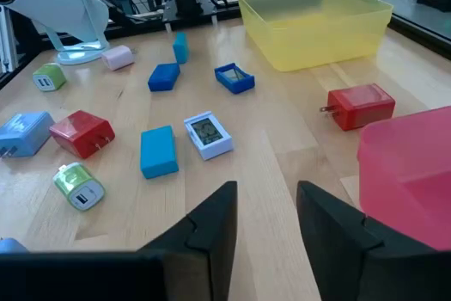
Operator: After rotating the image 360 degrees, does the digital display at (204,128) appear to the left of the red plug adapter at (82,132)?
Robot: No
Operator: If image x increased to the left instead, would the x of the digital display at (204,128) minus the x of the red plug adapter at (82,132) be positive or negative?
Robot: Negative
